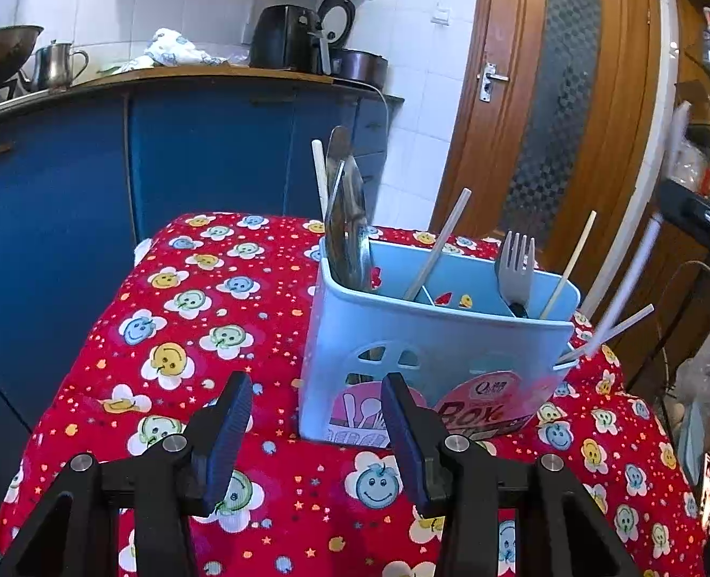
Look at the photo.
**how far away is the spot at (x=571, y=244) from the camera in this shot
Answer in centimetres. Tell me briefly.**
It's about 126.2 cm away.

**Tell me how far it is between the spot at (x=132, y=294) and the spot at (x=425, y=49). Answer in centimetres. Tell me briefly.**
~150.3 cm

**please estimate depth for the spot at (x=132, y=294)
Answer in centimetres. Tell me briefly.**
The depth is 24.9 cm.

